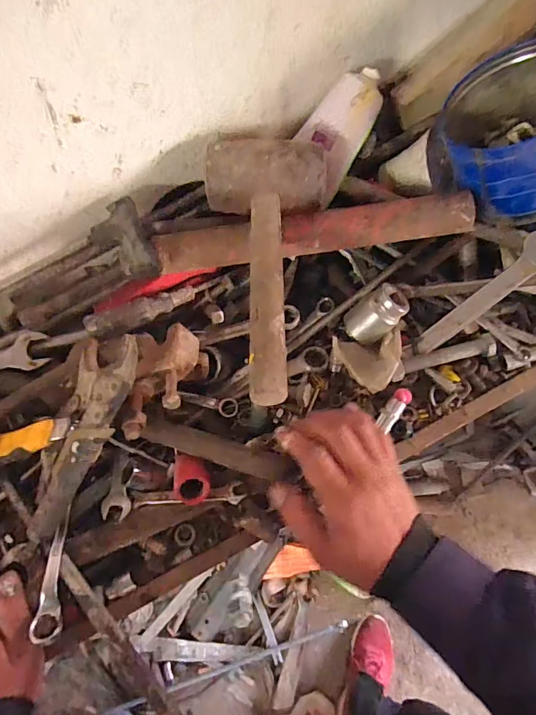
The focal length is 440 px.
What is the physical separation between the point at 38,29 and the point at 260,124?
0.22 meters

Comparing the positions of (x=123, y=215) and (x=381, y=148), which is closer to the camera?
(x=123, y=215)

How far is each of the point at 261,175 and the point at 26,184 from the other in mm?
213

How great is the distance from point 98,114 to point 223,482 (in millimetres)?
353

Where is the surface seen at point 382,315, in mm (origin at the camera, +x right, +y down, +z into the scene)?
(120, -44, 461)

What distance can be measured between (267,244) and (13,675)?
0.42 m

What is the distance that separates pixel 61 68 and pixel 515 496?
4.787ft

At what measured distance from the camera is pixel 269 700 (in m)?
1.18

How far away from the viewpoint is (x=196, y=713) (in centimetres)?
118.9

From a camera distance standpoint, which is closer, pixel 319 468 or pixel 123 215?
pixel 319 468

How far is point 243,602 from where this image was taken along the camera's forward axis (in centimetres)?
52.8

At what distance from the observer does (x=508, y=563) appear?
4.189 feet

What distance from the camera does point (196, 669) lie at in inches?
48.04

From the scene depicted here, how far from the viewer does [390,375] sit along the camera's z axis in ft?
1.45

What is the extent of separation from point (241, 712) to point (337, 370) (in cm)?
117.1

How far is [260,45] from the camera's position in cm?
39.7

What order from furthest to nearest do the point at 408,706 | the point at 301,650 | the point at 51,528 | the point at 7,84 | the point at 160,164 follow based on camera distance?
the point at 301,650 > the point at 408,706 > the point at 160,164 > the point at 51,528 > the point at 7,84

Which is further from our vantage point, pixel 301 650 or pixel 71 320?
pixel 301 650

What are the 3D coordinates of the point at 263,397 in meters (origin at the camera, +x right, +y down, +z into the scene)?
(-0.003, 0.028, 0.313)

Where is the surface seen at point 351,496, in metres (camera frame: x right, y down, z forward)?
(0.068, 0.112, 0.356)

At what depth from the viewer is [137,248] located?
0.42 metres

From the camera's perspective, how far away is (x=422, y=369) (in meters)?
0.47

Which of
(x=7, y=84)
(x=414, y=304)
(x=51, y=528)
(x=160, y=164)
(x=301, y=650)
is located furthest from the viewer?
(x=301, y=650)
